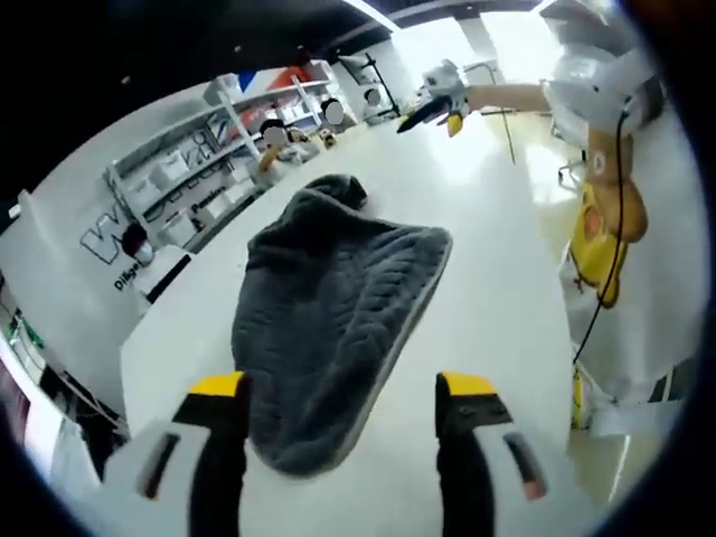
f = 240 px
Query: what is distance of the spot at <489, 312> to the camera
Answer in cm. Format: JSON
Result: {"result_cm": 18.3}
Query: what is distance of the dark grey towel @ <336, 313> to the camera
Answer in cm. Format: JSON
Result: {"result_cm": 24.6}
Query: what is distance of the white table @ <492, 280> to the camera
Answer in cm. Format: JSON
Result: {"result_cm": 20.7}
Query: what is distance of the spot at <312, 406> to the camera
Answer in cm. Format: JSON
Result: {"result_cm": 16.9}
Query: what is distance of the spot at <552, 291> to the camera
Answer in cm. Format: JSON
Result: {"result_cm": 16.0}
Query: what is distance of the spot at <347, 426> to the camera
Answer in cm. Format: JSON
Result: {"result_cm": 15.6}
